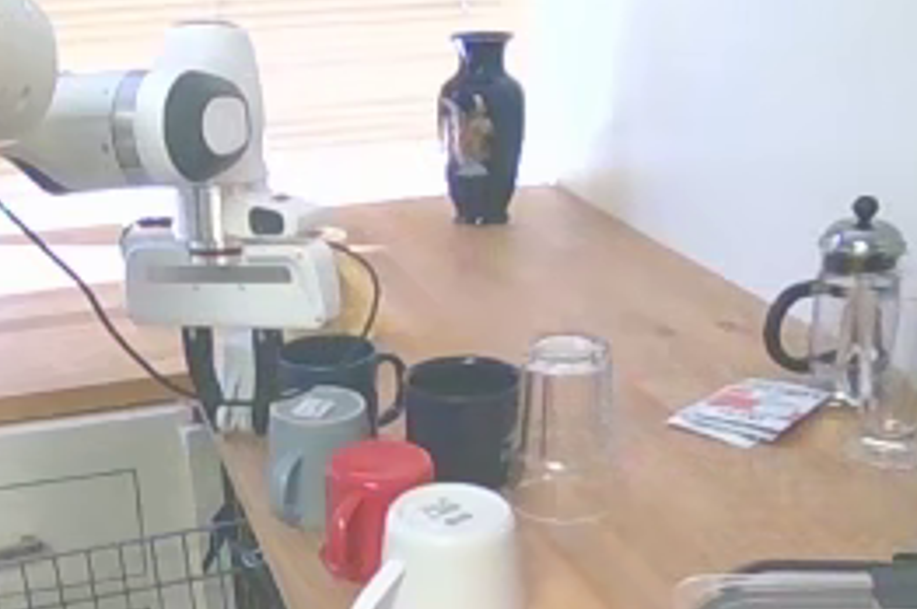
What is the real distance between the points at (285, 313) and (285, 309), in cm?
0.3
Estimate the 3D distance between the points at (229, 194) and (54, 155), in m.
0.148
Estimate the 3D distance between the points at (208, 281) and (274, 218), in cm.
9.6
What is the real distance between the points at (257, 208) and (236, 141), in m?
0.067
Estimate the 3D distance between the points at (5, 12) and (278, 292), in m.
0.396
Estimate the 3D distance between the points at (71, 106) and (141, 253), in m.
0.176
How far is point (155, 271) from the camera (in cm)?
121.3
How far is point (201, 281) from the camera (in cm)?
119.2
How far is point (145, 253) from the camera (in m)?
1.210
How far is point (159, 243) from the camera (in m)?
1.202
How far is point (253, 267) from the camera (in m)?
1.167
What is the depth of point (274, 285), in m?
1.159
